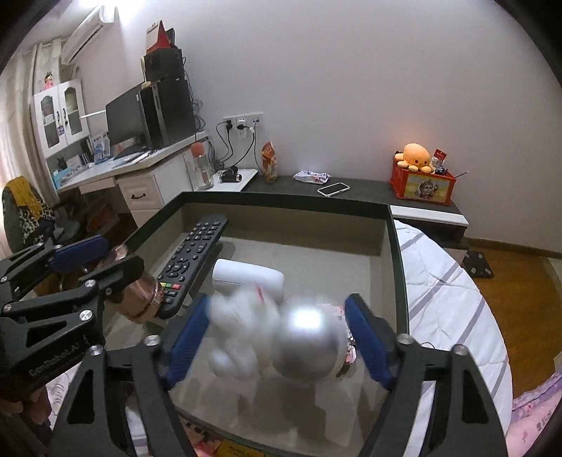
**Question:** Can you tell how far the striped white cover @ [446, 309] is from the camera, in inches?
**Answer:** 6.2 in.

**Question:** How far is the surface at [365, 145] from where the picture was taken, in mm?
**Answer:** Estimated at 1014 mm.

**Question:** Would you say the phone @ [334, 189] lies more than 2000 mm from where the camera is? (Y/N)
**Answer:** N

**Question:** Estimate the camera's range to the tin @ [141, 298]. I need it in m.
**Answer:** It's roughly 0.135 m from the lens.

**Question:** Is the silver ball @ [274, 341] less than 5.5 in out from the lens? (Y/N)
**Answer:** Y

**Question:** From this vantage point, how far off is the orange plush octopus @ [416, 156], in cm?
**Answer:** Approximately 79.4 cm.

